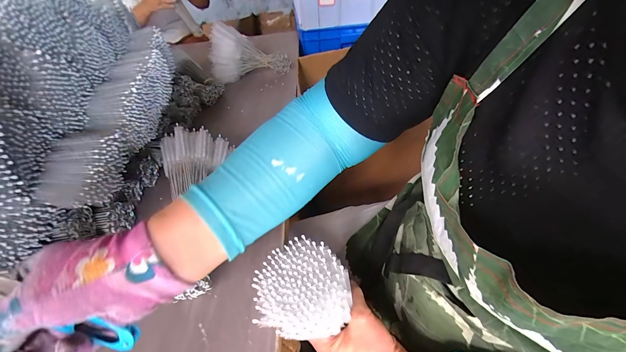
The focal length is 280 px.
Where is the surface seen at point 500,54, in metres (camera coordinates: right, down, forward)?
(0.113, -0.073, 0.169)

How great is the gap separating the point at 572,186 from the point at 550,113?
47 mm

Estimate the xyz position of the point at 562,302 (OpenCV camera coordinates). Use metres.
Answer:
(0.152, 0.077, 0.171)

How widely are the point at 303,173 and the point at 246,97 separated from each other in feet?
1.859

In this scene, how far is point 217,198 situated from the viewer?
0.220m

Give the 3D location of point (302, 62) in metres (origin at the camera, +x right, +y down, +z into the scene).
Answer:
(-0.031, -0.324, 0.801)

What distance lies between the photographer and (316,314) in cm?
24.6

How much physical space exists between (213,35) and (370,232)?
637mm

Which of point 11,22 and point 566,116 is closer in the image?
point 566,116

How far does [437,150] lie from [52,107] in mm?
418

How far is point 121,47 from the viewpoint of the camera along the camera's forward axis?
487 mm

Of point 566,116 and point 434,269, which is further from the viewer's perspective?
point 434,269

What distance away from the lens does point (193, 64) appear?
2.732 ft

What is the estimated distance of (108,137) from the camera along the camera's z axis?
33.5cm

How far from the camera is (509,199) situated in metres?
0.201

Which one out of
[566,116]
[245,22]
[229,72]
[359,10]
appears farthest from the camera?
[245,22]

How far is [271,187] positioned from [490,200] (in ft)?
0.560

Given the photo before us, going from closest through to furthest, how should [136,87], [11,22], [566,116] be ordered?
[566,116] → [11,22] → [136,87]

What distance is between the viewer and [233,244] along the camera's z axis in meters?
0.228

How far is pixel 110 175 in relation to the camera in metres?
0.342

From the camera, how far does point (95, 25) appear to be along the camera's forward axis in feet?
1.415

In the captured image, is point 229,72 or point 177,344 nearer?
point 177,344

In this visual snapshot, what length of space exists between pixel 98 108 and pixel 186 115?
0.233m
